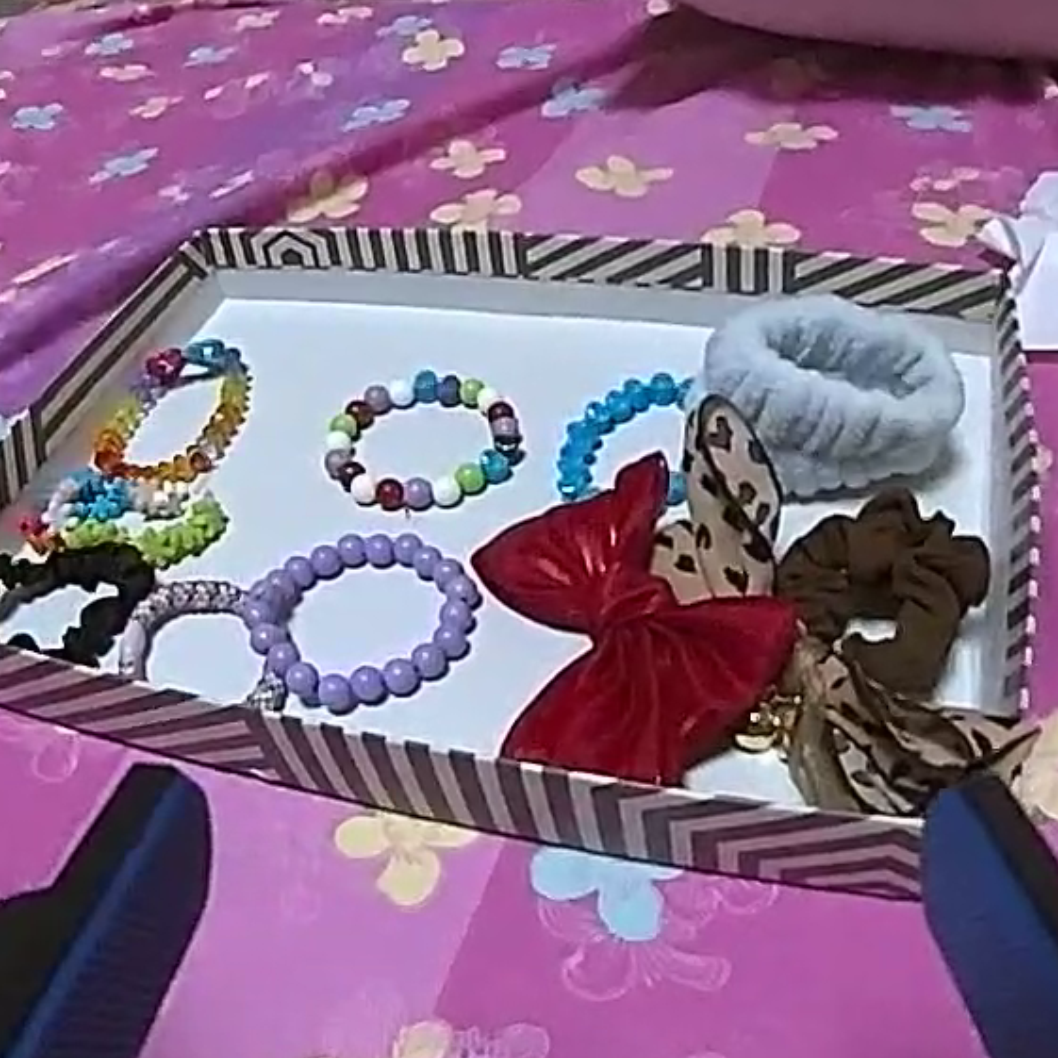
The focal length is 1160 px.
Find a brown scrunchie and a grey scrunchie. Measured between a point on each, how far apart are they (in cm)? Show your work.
Brown scrunchie: pixel (894, 562), depth: about 29.7 cm
Grey scrunchie: pixel (843, 393), depth: about 32.6 cm
Difference in the image plane: about 4.8 cm
Depth difference = 32.6 - 29.7 = 2.9 cm
Distance = sqrt(difference in the image plane^2 + depth difference^2) = sqrt(4.8^2 + 2.9^2) = 5.6 cm
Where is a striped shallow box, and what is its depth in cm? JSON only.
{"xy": [529, 802], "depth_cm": 26.3}
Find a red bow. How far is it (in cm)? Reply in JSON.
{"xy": [664, 683], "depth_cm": 28.3}
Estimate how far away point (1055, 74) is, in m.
0.590
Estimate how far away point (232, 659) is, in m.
0.336
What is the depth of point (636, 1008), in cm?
24.3
